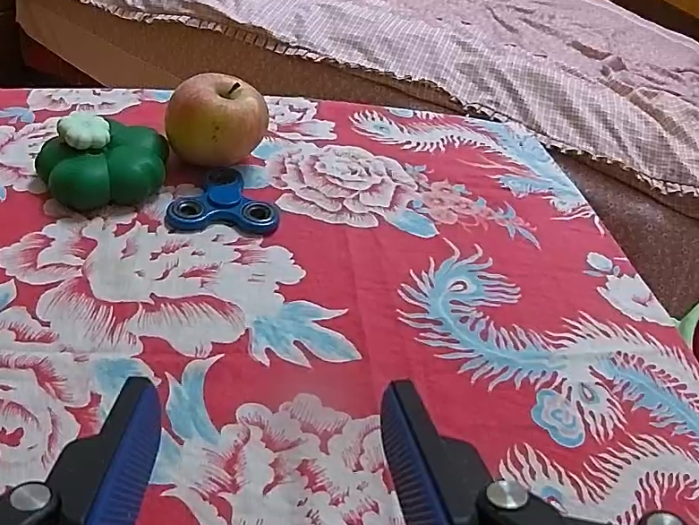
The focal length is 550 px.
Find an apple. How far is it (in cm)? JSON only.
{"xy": [217, 116], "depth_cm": 36.6}
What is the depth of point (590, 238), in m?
0.40
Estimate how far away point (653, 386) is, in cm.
28.6
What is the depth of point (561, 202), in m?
0.44
